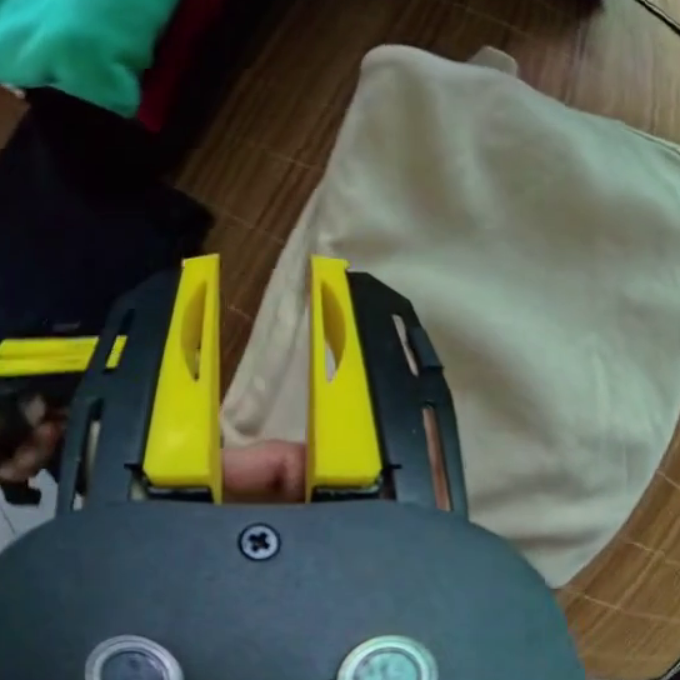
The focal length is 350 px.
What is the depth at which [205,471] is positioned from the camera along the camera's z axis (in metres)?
0.062

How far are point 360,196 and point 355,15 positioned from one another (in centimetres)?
21.1

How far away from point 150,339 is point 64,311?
0.287m

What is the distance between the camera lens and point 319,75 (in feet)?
0.842

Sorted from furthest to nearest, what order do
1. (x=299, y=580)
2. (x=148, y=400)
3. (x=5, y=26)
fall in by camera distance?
1. (x=5, y=26)
2. (x=148, y=400)
3. (x=299, y=580)

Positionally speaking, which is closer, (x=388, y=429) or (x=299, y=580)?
(x=299, y=580)

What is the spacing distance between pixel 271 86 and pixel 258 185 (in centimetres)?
10.2

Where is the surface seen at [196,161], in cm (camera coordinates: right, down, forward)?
(-13.0, -16.4, 27.6)

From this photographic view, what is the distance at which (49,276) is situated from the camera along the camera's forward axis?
0.263m

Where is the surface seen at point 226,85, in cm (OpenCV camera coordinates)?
(-10.1, -24.5, 26.5)

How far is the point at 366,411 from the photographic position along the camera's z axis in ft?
0.255

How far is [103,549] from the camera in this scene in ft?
0.139

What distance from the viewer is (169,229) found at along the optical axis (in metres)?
0.260

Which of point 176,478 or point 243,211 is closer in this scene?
point 176,478

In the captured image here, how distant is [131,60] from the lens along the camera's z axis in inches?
6.40

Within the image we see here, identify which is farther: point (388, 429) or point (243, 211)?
point (243, 211)

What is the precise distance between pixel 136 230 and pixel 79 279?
0.078 meters

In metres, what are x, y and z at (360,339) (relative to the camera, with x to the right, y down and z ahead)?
(0.005, 0.000, 0.092)

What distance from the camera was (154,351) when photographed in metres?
0.077

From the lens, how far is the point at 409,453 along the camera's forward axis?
0.072m

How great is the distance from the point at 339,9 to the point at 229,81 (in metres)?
0.138

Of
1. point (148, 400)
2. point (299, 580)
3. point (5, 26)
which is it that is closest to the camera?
point (299, 580)

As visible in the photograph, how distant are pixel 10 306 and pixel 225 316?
276 mm
